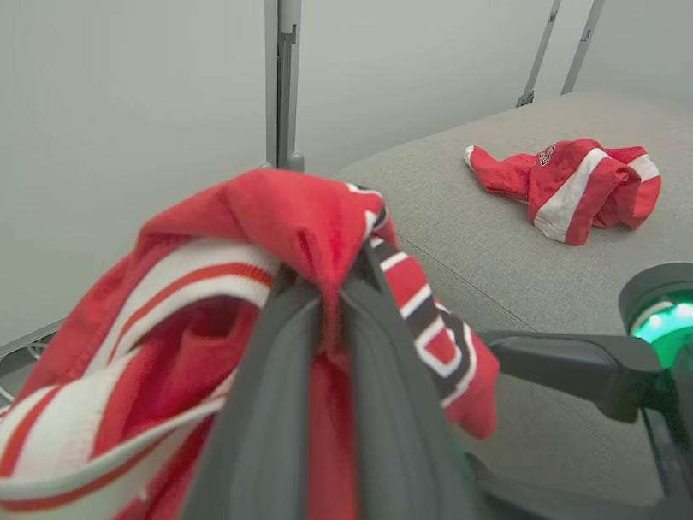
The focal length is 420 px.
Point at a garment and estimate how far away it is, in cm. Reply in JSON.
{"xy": [585, 186], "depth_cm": 44.0}
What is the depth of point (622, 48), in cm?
121.9
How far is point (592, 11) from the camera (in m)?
1.25
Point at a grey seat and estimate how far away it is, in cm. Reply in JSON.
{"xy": [513, 280], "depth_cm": 43.3}
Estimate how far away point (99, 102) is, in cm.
57.6
